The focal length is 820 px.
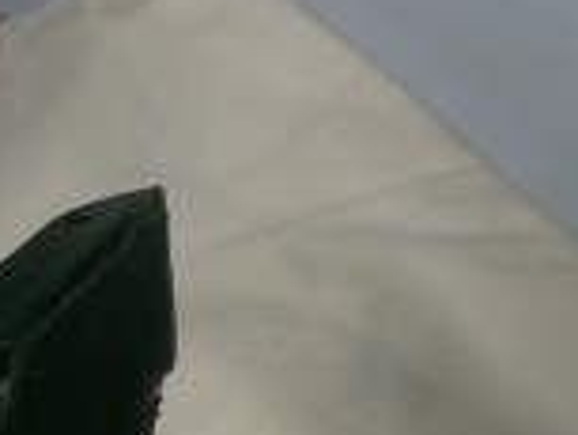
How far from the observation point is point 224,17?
24.8 centimetres

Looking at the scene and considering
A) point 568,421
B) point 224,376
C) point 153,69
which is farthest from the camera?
point 153,69

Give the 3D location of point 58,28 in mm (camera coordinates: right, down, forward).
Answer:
(-68, -57, 259)

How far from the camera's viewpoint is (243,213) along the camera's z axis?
21.1cm

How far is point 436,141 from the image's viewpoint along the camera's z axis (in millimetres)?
210

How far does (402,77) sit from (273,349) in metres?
0.083

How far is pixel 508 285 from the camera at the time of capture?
18.6cm

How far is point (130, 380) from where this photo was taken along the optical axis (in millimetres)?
86

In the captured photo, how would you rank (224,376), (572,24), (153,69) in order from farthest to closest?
1. (153,69)
2. (572,24)
3. (224,376)

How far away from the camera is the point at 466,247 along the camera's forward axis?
0.193 metres

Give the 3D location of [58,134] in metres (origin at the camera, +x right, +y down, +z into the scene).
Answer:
(-0.062, -0.023, 0.238)

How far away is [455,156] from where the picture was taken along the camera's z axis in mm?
206

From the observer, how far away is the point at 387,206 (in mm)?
203

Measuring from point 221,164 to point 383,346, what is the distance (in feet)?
0.222

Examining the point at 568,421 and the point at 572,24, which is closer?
the point at 568,421

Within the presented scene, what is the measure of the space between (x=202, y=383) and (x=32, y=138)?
9.2 cm

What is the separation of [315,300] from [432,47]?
81mm

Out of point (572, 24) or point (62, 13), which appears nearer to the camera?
point (572, 24)

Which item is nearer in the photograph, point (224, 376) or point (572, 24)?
point (224, 376)

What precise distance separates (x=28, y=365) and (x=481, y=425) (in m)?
0.123

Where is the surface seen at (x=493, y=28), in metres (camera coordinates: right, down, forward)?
(0.058, -0.053, 0.224)

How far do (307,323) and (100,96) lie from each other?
0.095 metres

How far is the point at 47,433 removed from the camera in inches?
2.85
